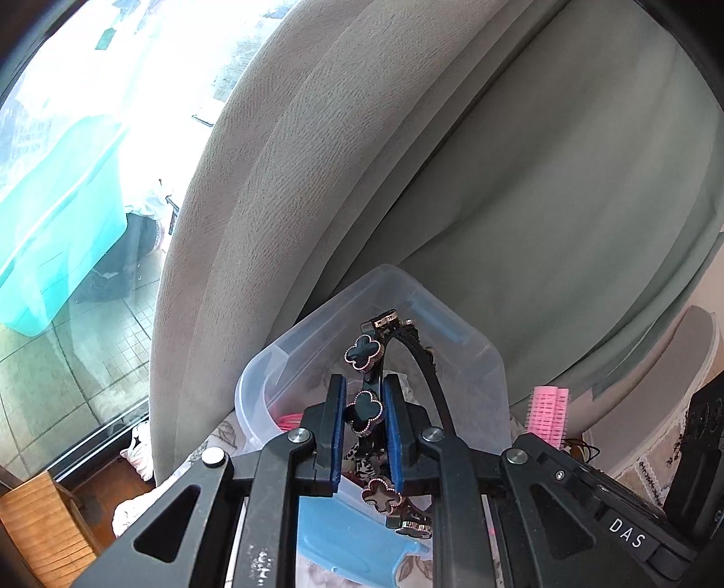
The surface at (435, 267) and the surface at (432, 165): distance? (in millimetres) No need to be exact. Digits only. Answer: 177
What is the direct line distance between the surface at (501, 143) and the surface at (218, 459)? (in millimetres) No need to be exact. Digits only. Answer: 481
which one is more distant the surface at (407, 405) or the surface at (432, 165) Answer: surface at (432, 165)
From this vantage point, how far off is the surface at (501, 143)? (in millimetres) No need to be exact. Digits only. Answer: 332
Distance of the surface at (546, 177) from the lens? (in millimetres) No need to be exact. Digits only. Answer: 326
What's the distance between the surface at (407, 405) and the surface at (546, 177)? (in millimetres) No need to be exact. Digits only. Answer: 432
I need to know which is nearer the camera, the surface at (435, 267) or the surface at (289, 474). Answer: surface at (289, 474)
Work out how far the surface at (218, 459) is from the camera's viewpoint. (in millimetres) No need to be exact. Digits only. Answer: 64
